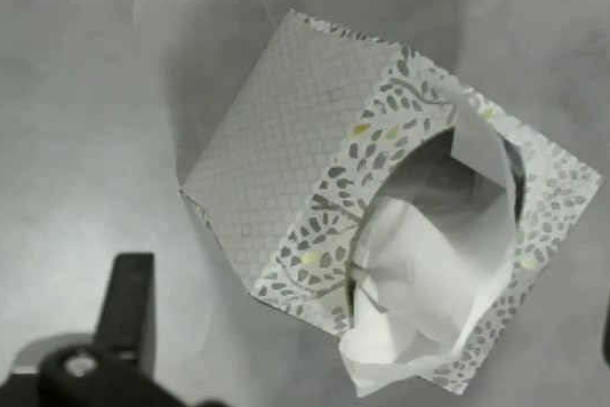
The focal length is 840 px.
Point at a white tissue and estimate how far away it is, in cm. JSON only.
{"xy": [432, 253], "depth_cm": 29.4}
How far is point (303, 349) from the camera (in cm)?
48.4
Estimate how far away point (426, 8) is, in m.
0.44
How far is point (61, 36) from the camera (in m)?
0.40
